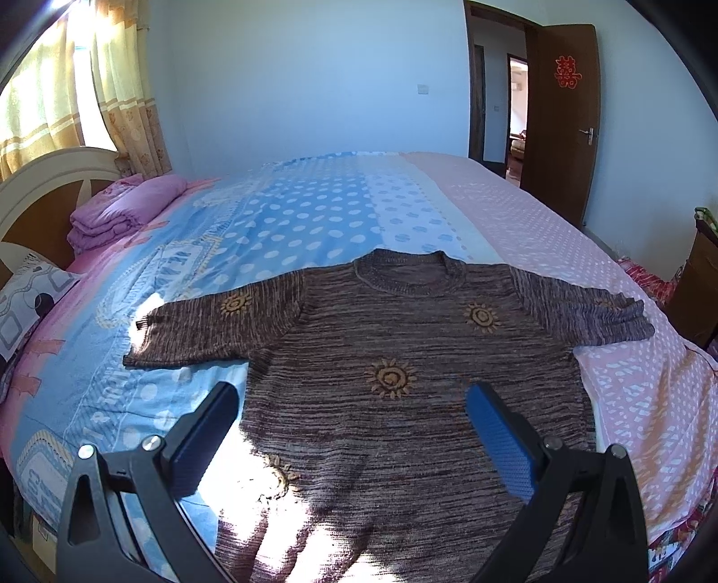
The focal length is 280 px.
Find the real distance, not the image one, between the spot at column 404, row 461 and the spot at column 520, row 185.
[A] 314.6 cm [B] 442.7 cm [C] 223.5 cm
[A]
Find the real distance, not the image one, between the spot at column 337, row 535 and the spot at column 205, row 215.
[A] 173.5 cm [B] 342.7 cm [C] 87.9 cm
[C]
Find the real distance, not the image one, between the spot at column 140, row 295 and the spot at column 392, row 466.
[A] 115.5 cm [B] 499.2 cm [C] 240.2 cm [D] 55.6 cm
[D]
quick q: the spot at column 392, row 466 farther from cam than the spot at column 337, row 535?
[A] No [B] Yes
[B]
How much distance separates the camera from the spot at column 520, row 185?
[A] 2069.5 cm [B] 236.5 cm [C] 487.4 cm [D] 1004.3 cm
[B]
The spot at column 404, row 461 and the spot at column 205, row 215: how much farther off is the second one?
[A] 129.4 cm [B] 53.5 cm [C] 83.2 cm
[B]
Which has the larger distance to the camera, the spot at column 140, row 295 or the spot at column 297, row 478?
[A] the spot at column 297, row 478 [B] the spot at column 140, row 295
[B]
